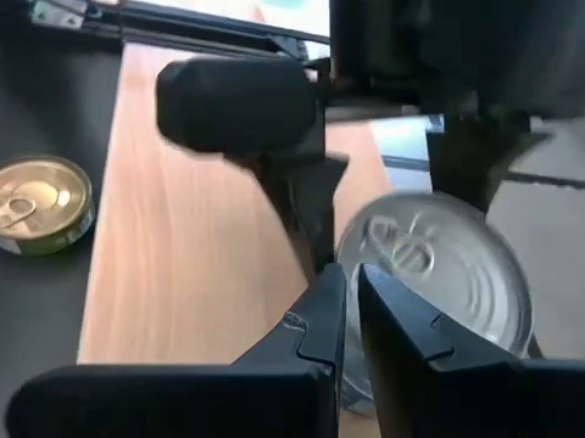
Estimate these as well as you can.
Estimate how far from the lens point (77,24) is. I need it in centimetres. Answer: About 51.5 centimetres
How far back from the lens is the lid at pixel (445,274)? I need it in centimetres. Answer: About 17.1 centimetres
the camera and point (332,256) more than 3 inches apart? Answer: Yes
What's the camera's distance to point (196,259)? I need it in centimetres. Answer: About 23.6 centimetres
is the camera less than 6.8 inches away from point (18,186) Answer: No
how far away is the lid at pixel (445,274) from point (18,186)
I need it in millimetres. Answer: About 357 millimetres
